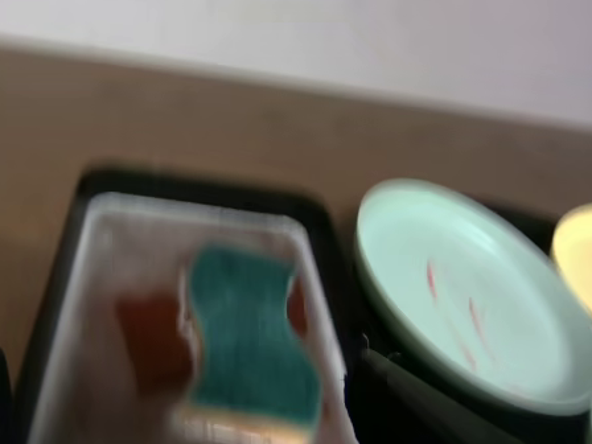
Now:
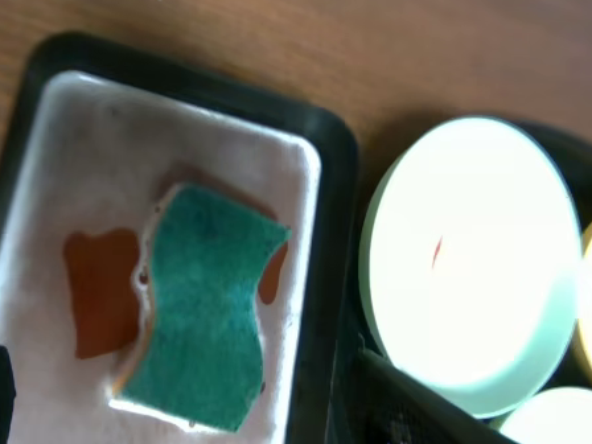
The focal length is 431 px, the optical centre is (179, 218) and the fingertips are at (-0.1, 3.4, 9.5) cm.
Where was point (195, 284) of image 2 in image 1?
[232, 306]
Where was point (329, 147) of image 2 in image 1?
[304, 213]
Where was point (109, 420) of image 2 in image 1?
out of view
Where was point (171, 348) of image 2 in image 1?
[225, 360]
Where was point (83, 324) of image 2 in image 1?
[140, 365]
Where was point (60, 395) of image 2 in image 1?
[128, 432]
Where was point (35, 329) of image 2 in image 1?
[96, 377]
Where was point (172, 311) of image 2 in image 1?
[218, 330]
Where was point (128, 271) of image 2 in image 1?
[173, 321]
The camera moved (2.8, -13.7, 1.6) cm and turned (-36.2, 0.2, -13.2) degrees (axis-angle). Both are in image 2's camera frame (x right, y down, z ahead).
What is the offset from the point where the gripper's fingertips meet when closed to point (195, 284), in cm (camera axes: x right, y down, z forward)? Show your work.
In image 1: (232, 306)
Lens distortion: small
Corrected for the turn = (232, 306) rotated by (36.2, -0.2, 13.2) degrees = (245, 34)
Parallax in y = 34 - 284 = -250 px
Pixels from centre = 34 - 218 = -184 px
Depth = (focal length * move down - pixels from centre * move ahead) / parallax = (431 * (-13.7) - (-184) * 1.6) / (-250) = (-5904.7 - (-294.4)) / (-250) = -5610.3 / (-250) = 22.4 cm
Right of the camera = (x - centre x) * depth / focal length = (195 - 179) * 22.4 / 431 = 0.8 cm
Down from the camera = (y - centre y) * depth / focal length = (284 - 218) * 22.4 / 431 = 3.4 cm
From the fingertips = (right, down, depth) - fingertips = (0.8, 3.4, 22.4) - (-0.1, 3.4, 9.5) = (0.9, 0.0, 12.9) cm
Is that point where the fingertips would close? no
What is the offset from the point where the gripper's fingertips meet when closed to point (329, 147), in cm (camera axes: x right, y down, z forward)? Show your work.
In image 1: (304, 213)
Lens distortion: small
Corrected for the turn = (304, 213) rotated by (36.2, -0.2, 13.2) degrees = (363, -61)
Parallax in y = -61 - 147 = -208 px
Pixels from centre = -61 - 218 = -279 px
Depth = (focal length * move down - pixels from centre * move ahead) / parallax = (431 * (-13.7) - (-279) * 1.6) / (-208) = (-5904.7 - (-446.4)) / (-208) = -5458.3 / (-208) = 26.2 cm
Right of the camera = (x - centre x) * depth / focal length = (329 - 179) * 26.2 / 431 = 9.1 cm
Down from the camera = (y - centre y) * depth / focal length = (147 - 218) * 26.2 / 431 = -4.3 cm
From the fingertips = (right, down, depth) - fingertips = (9.1, -4.3, 26.2) - (-0.1, 3.4, 9.5) = (9.2, -7.7, 16.7) cm
Is that point where the fingertips would close? no
